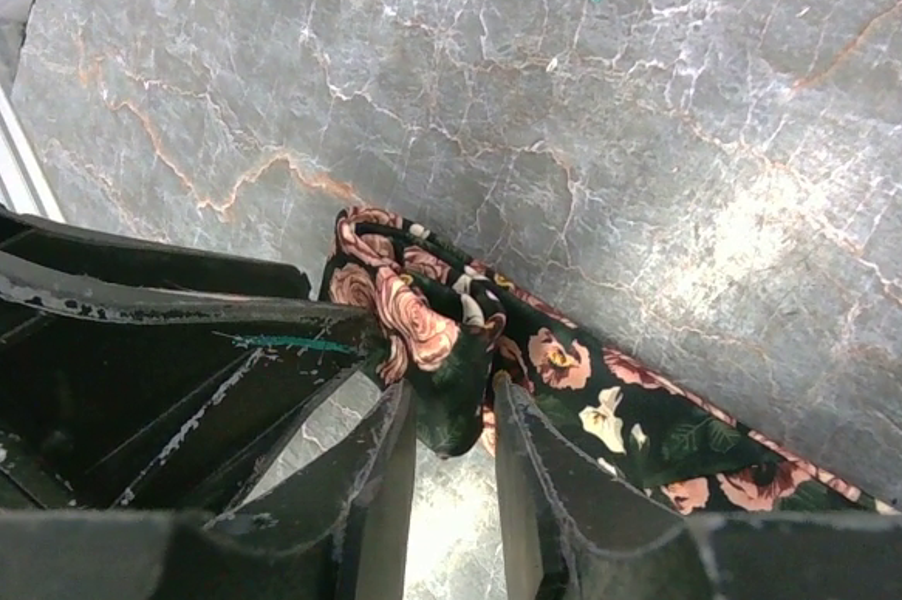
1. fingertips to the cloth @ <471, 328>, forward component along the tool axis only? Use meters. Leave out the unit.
0.02
